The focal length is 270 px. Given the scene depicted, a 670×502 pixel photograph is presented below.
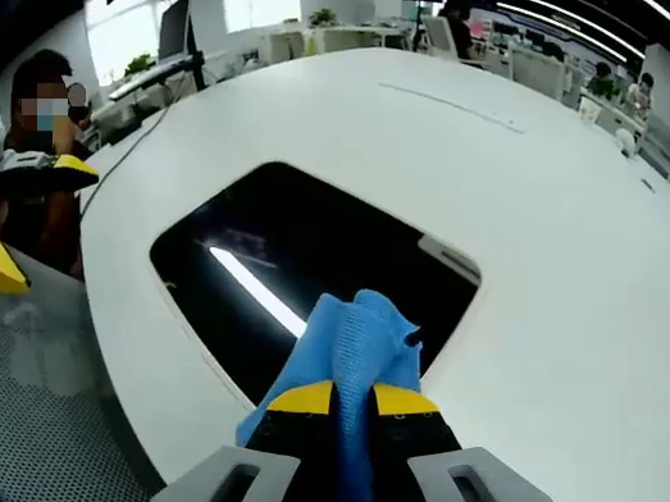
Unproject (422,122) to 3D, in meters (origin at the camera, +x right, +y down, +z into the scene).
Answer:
(0.121, -0.182, 0.336)

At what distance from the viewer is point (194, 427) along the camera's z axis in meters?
0.114

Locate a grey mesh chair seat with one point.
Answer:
[30,412]

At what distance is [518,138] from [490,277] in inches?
11.92

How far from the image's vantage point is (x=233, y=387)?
0.418ft

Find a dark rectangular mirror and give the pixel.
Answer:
(300, 277)

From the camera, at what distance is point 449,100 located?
41.4 centimetres

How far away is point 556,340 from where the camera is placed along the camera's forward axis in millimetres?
131

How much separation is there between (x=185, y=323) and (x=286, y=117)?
324mm

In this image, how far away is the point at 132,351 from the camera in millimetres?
143

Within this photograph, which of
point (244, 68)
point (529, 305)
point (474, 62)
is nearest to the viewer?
point (529, 305)

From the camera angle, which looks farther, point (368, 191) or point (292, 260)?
point (368, 191)

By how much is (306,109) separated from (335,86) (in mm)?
147

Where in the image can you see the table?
(582, 245)

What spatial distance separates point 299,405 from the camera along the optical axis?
0.267 feet

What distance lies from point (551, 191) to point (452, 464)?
1.042 ft

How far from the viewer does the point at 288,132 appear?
324mm

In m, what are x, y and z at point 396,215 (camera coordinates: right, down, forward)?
(0.048, -0.028, 0.205)

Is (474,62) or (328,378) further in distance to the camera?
(474,62)

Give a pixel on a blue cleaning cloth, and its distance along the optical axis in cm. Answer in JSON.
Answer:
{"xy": [356, 352], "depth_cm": 10.8}

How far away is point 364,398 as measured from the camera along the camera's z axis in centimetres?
9.6
